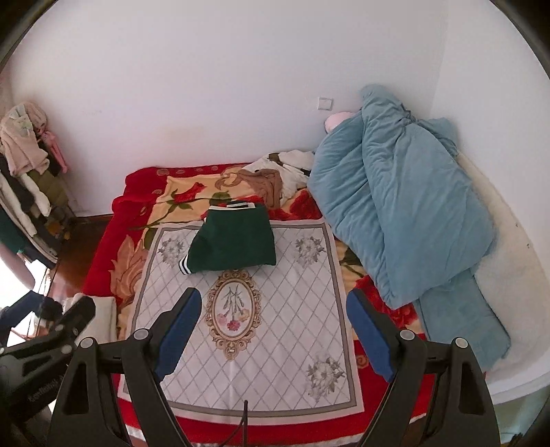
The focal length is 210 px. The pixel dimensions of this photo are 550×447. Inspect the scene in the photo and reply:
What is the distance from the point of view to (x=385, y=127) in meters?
0.91

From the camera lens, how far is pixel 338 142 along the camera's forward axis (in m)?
1.02

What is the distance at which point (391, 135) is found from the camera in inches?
36.01

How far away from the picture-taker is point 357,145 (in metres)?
1.02

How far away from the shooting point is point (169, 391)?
57.0 cm

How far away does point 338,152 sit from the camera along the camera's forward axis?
102.3 centimetres

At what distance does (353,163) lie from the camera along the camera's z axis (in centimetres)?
101.2

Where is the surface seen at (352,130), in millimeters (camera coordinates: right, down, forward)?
(438, -566, 996)

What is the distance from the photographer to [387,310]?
2.734 feet

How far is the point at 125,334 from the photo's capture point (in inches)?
24.82
